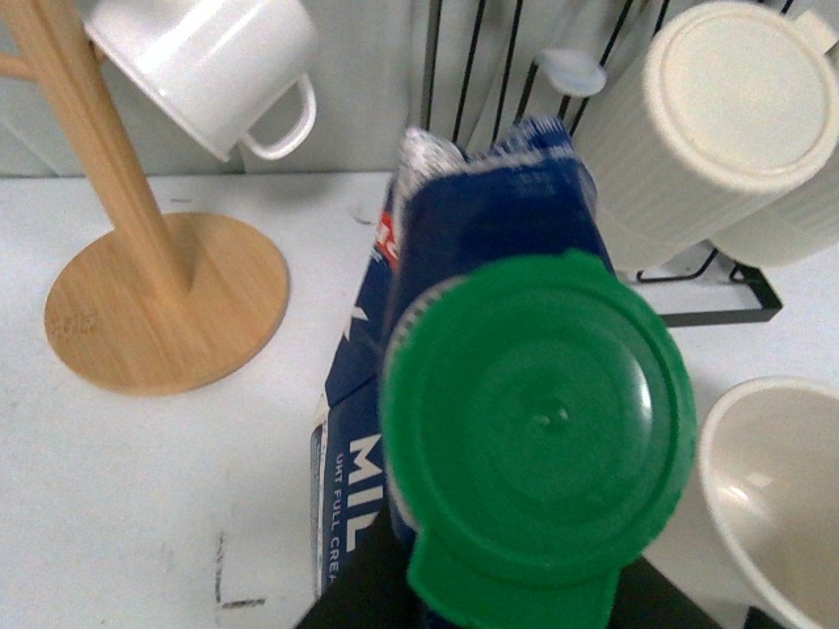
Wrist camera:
Operator: What horizontal-and-vertical displacement aligns the gripper with the white mug at (211, 59) (cm)? Just the number. Positive means right and up.
Robot: [-8.4, +5.8]
Operator: Would a 9 cm advance of the TCP along its approach vector fall short of the white mug at (211, 59)? True or false?
Robot: True.
